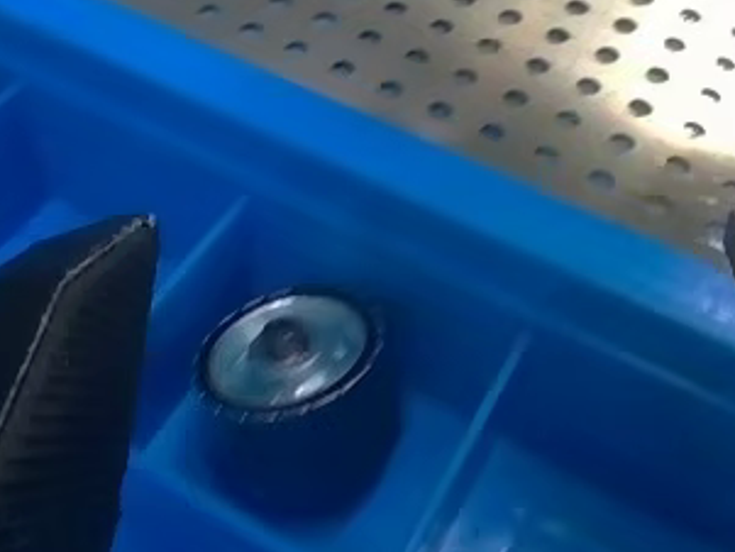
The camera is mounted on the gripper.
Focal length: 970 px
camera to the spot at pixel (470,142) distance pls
around 9.6 inches
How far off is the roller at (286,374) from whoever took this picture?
around 6.6 inches
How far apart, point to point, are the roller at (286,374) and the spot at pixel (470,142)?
around 3.9 inches
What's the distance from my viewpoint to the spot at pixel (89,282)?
around 3.3 inches
